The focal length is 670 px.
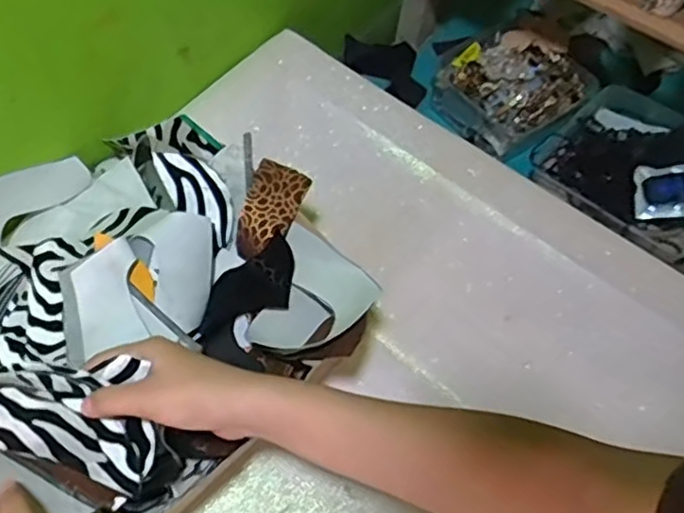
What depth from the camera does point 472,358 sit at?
25.21 inches

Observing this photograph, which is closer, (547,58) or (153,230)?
(153,230)

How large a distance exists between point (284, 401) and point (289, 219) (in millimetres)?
195

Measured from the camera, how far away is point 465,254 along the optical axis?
67.5 centimetres

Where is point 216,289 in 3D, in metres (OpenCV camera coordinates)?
(-0.104, 0.027, 0.542)

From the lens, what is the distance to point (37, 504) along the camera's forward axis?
0.41m

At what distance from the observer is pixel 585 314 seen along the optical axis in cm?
65.5

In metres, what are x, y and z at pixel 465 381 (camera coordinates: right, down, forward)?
(0.109, 0.114, 0.630)

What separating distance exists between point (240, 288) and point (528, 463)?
0.26 m

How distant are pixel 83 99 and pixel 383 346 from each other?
0.36 m

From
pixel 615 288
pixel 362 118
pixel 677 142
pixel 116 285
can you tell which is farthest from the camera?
pixel 677 142

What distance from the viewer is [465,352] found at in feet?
2.11

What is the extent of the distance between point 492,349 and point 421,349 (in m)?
0.06

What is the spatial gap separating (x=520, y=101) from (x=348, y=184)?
0.30 metres

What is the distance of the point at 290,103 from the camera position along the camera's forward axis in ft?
2.42

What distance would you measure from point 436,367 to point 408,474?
0.770 feet

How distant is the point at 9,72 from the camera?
50.6 cm

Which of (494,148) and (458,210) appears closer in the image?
(458,210)

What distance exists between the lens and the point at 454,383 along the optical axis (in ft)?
2.05

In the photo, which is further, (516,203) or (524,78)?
(524,78)

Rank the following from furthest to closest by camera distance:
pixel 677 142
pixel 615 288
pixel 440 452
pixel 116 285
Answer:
pixel 677 142
pixel 615 288
pixel 116 285
pixel 440 452

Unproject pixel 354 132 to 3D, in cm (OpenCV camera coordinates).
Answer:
(1.1, -13.3, 72.8)

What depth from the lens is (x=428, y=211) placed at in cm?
69.6
